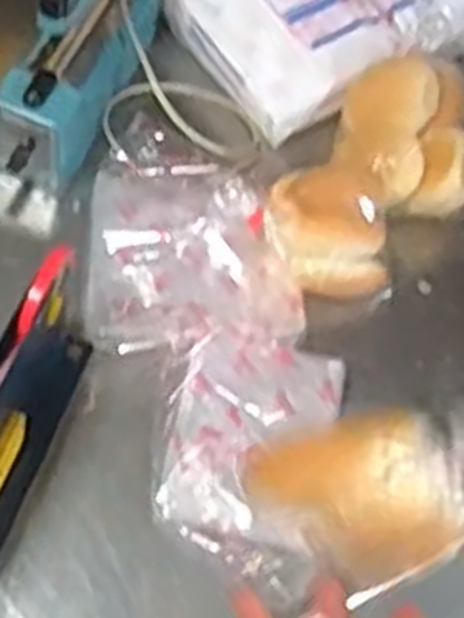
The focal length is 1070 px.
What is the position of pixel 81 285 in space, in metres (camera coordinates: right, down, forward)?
(-0.125, -0.020, 0.887)

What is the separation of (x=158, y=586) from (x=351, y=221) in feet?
1.06

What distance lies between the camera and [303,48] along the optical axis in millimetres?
999

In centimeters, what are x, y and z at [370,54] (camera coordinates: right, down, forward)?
(13.0, -23.8, 100.3)

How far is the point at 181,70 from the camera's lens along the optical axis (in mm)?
1046

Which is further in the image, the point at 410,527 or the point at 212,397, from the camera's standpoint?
the point at 212,397

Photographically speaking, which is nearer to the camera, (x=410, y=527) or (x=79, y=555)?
(x=410, y=527)

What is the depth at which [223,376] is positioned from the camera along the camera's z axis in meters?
0.86

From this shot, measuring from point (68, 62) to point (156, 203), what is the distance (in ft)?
0.47

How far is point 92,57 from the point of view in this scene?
931mm

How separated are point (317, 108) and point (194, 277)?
212 millimetres

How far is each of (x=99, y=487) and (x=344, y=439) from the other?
10.36 inches

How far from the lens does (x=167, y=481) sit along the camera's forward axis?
2.670 feet

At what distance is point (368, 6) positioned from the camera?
1.02 meters

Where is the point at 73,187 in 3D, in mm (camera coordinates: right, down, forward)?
(-143, -109, 959)

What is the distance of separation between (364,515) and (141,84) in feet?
1.74

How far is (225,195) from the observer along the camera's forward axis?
0.88 metres

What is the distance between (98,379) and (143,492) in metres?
0.10

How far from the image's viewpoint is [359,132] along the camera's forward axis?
96.6 cm

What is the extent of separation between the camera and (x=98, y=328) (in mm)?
869
